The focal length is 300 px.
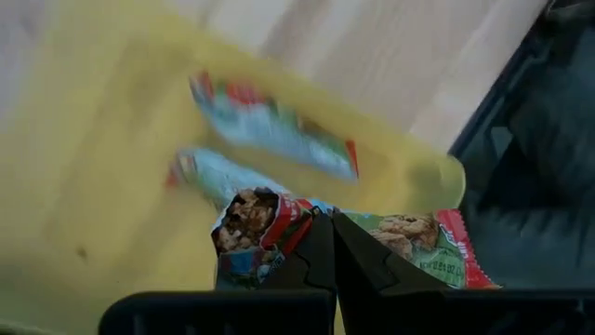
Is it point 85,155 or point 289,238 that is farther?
point 85,155

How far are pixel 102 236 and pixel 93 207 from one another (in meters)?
0.02

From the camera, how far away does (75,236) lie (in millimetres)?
231

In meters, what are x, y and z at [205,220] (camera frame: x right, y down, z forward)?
(-0.076, 0.040, 0.244)

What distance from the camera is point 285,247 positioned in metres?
0.10

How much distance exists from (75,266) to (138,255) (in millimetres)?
48

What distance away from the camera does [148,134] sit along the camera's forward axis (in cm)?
22.8

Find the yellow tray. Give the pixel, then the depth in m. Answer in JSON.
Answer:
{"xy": [84, 186], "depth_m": 0.227}

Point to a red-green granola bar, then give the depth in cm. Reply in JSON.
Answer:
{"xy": [410, 239], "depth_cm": 12.3}

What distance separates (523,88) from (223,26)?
0.27m

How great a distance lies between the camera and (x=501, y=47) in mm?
270

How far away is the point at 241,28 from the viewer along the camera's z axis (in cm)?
22.8

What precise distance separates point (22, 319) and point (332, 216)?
0.935 ft

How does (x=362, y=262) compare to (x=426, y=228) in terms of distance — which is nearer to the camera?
(x=362, y=262)

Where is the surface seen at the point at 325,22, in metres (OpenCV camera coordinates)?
(0.020, -0.118, 0.239)

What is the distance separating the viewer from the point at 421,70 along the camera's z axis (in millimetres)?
259

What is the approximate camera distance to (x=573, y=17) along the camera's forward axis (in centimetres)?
25.9

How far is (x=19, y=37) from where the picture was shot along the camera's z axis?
206 mm

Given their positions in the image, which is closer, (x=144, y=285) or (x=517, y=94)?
(x=144, y=285)
